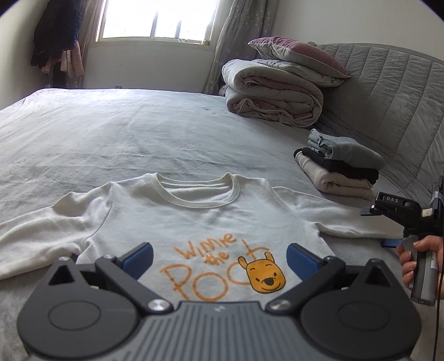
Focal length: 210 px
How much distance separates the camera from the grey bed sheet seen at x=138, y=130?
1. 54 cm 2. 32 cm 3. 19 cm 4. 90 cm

1. 54 cm

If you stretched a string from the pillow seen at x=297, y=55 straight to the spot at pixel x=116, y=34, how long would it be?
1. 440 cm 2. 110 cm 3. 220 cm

3. 220 cm

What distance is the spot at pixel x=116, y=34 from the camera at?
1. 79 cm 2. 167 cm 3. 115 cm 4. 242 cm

2. 167 cm

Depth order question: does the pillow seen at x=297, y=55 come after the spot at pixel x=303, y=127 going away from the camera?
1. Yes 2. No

2. No

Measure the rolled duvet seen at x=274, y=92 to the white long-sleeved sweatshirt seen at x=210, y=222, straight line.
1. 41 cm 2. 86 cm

2. 86 cm

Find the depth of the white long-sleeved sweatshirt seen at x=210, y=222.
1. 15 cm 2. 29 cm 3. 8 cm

2. 29 cm

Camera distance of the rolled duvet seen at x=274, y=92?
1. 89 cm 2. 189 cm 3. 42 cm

1. 89 cm

